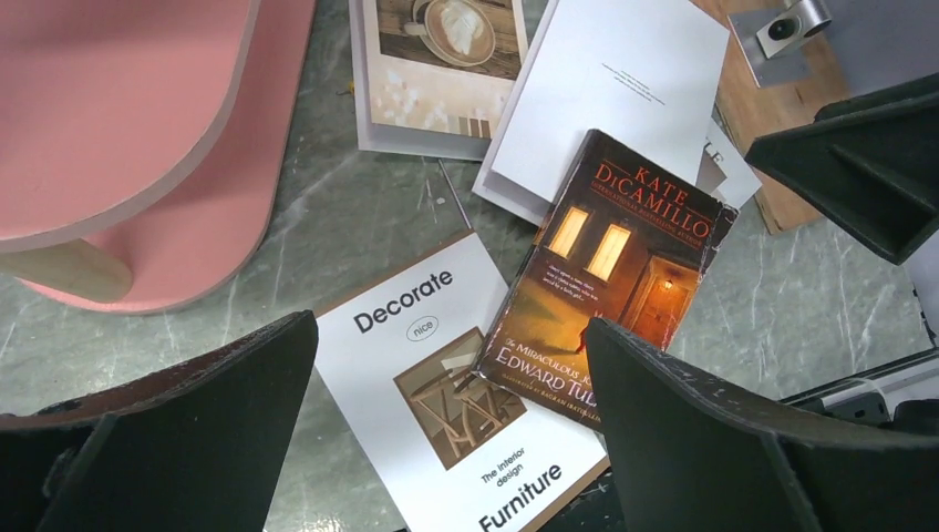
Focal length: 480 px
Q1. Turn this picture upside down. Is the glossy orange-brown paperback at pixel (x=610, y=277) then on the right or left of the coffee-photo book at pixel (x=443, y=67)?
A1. left

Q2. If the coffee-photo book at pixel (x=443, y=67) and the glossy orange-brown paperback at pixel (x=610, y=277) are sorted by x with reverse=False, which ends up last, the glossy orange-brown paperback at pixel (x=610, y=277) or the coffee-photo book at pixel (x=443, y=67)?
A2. the glossy orange-brown paperback

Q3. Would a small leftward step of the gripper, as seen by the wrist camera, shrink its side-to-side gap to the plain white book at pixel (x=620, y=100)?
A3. no

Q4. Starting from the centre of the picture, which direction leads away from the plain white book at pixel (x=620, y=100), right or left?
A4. left

